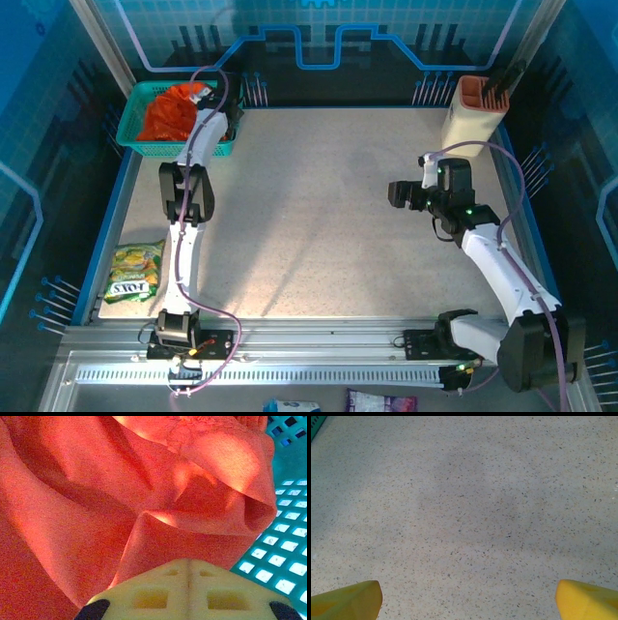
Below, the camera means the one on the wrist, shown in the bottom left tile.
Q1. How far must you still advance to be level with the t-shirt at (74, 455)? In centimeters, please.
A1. Roughly 4.2 cm

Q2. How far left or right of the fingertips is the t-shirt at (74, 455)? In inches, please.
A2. 2.1 in to the left

